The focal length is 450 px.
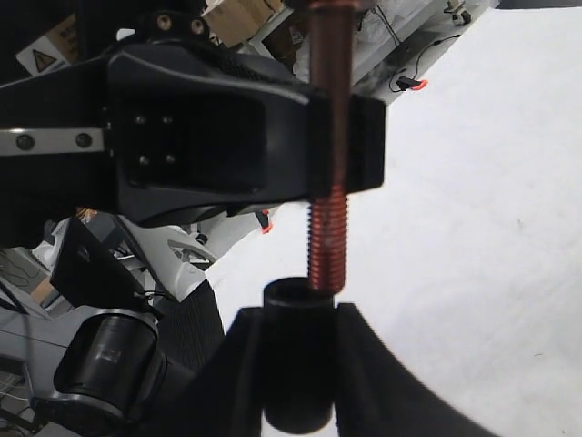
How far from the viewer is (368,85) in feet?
9.406

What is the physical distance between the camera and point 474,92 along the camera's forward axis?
0.583 m

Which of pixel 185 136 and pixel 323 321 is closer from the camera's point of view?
pixel 323 321

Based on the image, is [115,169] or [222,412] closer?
[222,412]

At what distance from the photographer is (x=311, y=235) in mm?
104

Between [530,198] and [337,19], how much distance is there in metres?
0.383

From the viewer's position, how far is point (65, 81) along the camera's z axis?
0.447 ft

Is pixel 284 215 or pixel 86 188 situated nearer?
pixel 86 188

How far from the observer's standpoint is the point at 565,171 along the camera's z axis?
1.330ft

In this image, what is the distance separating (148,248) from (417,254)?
0.833 meters

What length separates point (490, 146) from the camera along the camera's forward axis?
493 mm

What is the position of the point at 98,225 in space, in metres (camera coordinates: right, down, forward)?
(-1.029, 0.118, 2.363)

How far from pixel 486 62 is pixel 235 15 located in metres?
1.870

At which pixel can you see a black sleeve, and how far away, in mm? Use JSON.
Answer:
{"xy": [297, 356], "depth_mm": 102}

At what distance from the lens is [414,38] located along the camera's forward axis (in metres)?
2.904

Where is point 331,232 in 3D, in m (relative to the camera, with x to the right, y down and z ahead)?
(0.008, 0.007, 0.101)

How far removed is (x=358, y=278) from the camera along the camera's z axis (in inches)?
19.06
